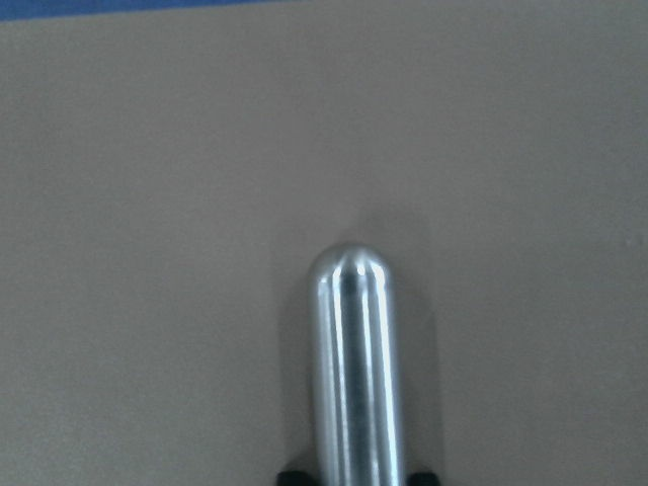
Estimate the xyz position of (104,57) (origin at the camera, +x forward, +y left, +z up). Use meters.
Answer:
(0.139, 0.065, 0.056)

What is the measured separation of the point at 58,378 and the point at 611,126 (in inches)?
7.31

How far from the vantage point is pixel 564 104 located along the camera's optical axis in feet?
0.460

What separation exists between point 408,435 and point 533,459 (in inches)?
1.59

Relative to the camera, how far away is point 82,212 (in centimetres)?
14.2

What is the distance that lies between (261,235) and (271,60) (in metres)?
0.052

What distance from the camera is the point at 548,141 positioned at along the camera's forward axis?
14.1cm

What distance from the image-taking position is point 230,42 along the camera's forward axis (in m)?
0.139

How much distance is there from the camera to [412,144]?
141 mm

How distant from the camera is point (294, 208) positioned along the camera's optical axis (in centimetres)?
14.2

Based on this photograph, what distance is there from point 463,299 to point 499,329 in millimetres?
15

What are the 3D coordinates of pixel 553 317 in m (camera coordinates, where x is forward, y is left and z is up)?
(0.145, -0.070, -0.022)

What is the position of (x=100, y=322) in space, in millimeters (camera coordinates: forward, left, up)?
(145, 69, -24)

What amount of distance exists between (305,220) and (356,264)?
0.021m

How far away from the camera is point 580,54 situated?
139 mm

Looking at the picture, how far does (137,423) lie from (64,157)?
85 millimetres

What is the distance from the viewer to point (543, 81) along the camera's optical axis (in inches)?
5.50

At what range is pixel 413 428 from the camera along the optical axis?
147mm
